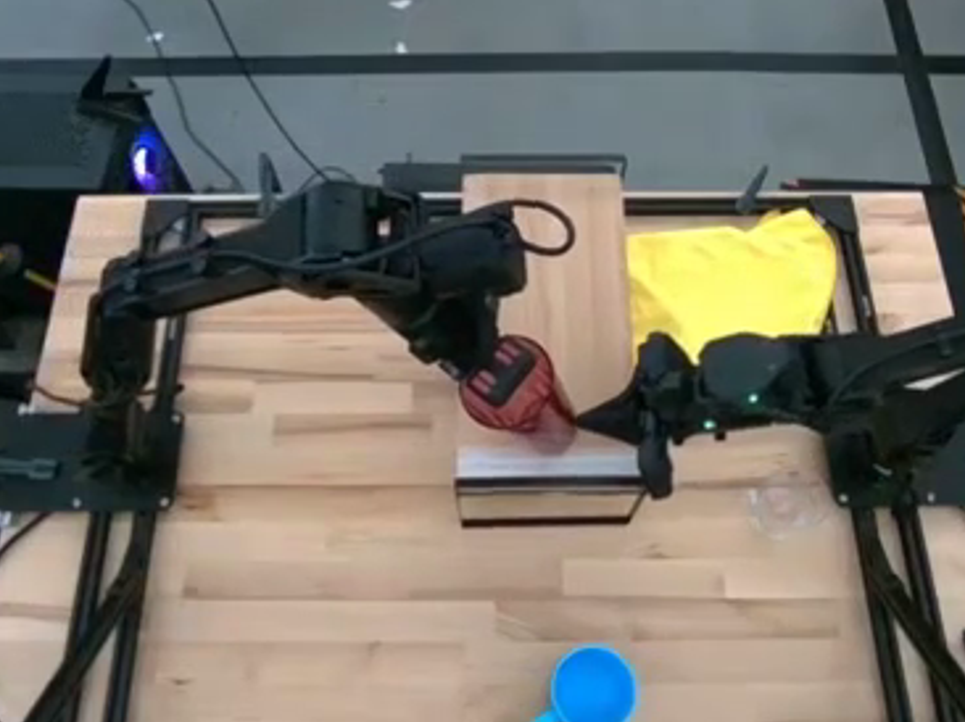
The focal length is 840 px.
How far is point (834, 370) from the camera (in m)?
0.754
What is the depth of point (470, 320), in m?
0.704
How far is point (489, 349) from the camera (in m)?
0.688
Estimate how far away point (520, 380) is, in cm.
68.0
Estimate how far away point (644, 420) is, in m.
0.824
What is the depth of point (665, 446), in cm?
77.9
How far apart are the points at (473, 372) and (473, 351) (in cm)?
2.3
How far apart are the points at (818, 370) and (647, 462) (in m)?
0.177
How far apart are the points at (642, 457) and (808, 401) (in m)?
0.155
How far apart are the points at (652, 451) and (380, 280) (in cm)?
32.3
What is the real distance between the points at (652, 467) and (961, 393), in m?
0.347
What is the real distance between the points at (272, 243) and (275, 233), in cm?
0.8
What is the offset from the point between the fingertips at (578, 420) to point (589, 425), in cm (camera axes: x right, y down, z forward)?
1.0, 0.5, -0.9
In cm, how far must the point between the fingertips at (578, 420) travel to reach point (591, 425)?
1.7
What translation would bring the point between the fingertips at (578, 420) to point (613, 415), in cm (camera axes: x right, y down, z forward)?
3.1, -0.9, -3.2
